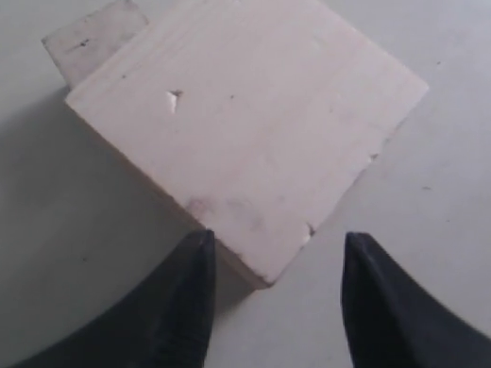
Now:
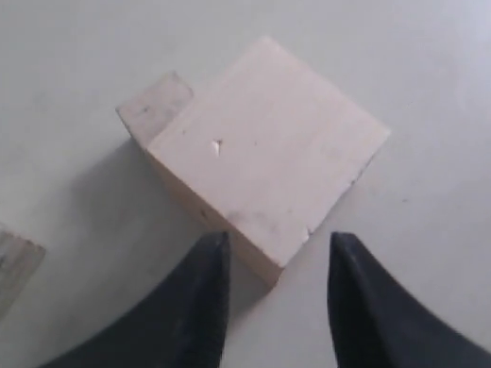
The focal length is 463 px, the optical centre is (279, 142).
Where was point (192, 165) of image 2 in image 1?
[135, 127]
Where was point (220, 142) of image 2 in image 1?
[178, 93]
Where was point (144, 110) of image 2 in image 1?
[81, 44]
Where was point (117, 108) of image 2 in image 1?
[44, 39]
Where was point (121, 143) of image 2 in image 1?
[58, 89]
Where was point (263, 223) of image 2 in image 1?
[240, 217]
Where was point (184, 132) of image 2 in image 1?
[125, 76]
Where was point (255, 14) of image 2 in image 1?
out of view
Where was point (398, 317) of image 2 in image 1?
on the gripper
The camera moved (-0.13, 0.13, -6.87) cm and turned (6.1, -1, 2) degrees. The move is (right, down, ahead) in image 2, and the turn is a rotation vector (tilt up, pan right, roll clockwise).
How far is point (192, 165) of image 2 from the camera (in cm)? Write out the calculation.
Match in image 1: (135, 127)
Lens distortion: small
With the camera's turn undone = (135, 127) rotated by (-6.1, 1, -2) degrees = (144, 181)
Shift in x = 144 - 192 = -48 px
Pixels from centre = 144 - 279 = -135 px
Depth = (focal length * move right - pixels from centre * move ahead) / shift = (463 * (-0.13) - (-135) * (-6.87)) / (-48) = (-60.19 - 927.45) / (-48) = -987.64 / (-48) = 20.6 cm
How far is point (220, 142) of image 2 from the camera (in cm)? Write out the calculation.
Match in image 1: (178, 93)
Lens distortion: small
With the camera's turn undone = (178, 93) rotated by (-6.1, 1, -2) degrees = (186, 146)
Shift in x = 186 - 220 = -34 px
Pixels from centre = 186 - 279 = -93 px
Depth = (focal length * move right - pixels from centre * move ahead) / shift = (463 * (-0.13) - (-93) * (-6.87)) / (-34) = (-60.19 - 638.91) / (-34) = -699.1 / (-34) = 20.6 cm
